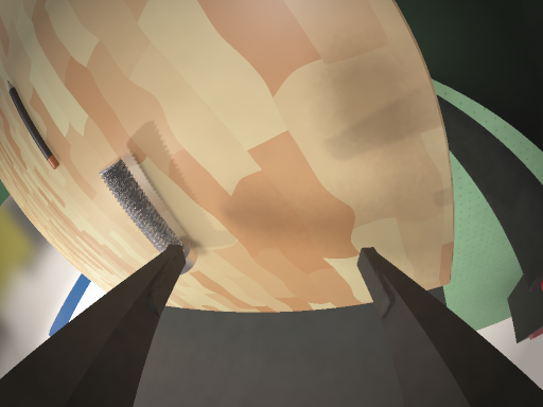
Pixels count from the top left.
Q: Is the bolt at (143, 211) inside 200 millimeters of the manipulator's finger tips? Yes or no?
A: yes
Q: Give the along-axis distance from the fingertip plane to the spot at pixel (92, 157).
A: 57 millimeters
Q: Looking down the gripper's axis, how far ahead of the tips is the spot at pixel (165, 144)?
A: 36 millimeters
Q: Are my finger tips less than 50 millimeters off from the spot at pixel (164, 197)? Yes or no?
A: no
